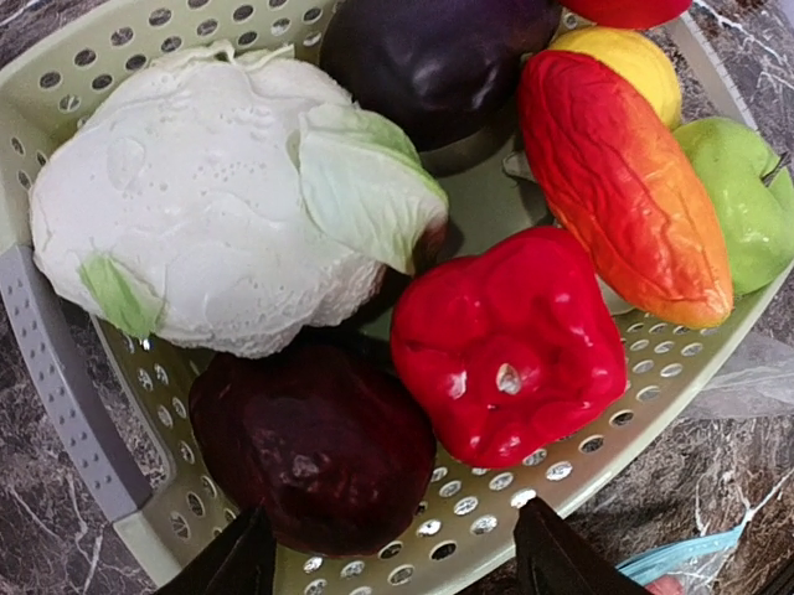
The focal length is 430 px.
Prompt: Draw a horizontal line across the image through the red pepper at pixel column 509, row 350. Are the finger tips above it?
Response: No.

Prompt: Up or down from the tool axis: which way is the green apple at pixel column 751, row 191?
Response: Up.

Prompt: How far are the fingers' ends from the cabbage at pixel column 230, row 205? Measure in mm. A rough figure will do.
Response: 89 mm.

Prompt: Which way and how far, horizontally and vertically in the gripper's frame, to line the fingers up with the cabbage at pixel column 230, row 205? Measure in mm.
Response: 43 mm left and 67 mm up.

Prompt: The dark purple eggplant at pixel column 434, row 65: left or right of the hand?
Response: Right.

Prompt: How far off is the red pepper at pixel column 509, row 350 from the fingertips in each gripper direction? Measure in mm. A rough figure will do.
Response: 32 mm right, 26 mm up and 39 mm forward.

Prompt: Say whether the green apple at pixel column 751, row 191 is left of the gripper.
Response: No.

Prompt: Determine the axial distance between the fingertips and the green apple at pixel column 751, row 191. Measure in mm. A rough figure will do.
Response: 66 mm.

